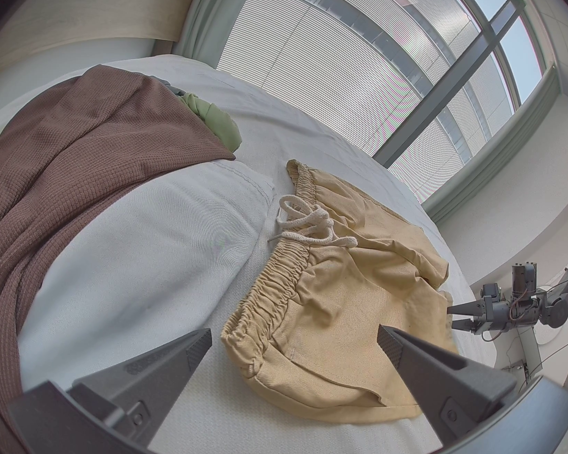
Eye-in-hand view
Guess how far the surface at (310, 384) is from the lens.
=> The depth is 9.1 centimetres.
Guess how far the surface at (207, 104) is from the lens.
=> The depth is 21.2 centimetres.
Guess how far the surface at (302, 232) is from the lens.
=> The depth is 18.8 centimetres.
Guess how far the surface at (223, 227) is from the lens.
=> The depth is 14.0 centimetres.
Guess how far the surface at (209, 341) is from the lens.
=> The depth is 8.5 centimetres.
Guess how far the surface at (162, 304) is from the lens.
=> The depth is 8.8 centimetres.
